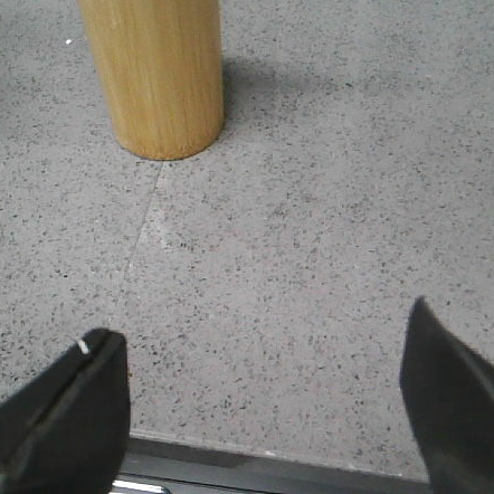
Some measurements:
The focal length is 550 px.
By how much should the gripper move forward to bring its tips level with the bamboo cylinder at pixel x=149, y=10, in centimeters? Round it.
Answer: 20 cm
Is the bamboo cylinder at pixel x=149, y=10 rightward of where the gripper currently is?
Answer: No
